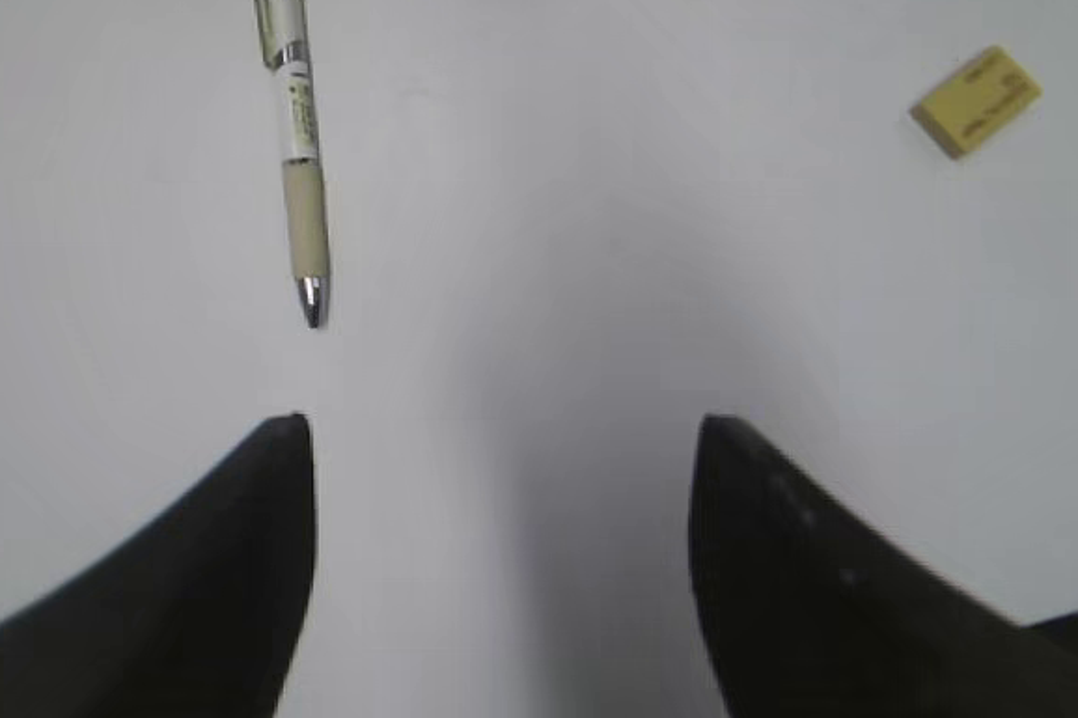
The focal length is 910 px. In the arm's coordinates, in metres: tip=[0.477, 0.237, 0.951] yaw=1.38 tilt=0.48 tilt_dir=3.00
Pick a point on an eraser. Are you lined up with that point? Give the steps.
Eraser: pixel (976, 99)
Spot straight below the gripper: (504, 409)
Gap right in the picture: about 0.149 m
Gap up in the picture: about 0.100 m
Picture right, in the arm's axes = (cos(yaw), sin(yaw)) = (cos(1.38), sin(1.38)) = (0.190, 0.982)
Picture up, in the arm's axes = (-sin(yaw), cos(yaw)) = (-0.982, 0.190)
Move = gap right * picture right + gap up * picture up = 0.149 * (0.190, 0.982) + 0.100 * (-0.982, 0.190) = (-0.070, 0.165) m
Target = tip + move = (0.477, 0.237) + (-0.070, 0.165) = (0.407, 0.402) m
Length of the move = sqrt((-0.070)^2 + 0.165^2) = 0.179 m
Lined up (within 0.02 m)? 0.179 >= 0.02, so no
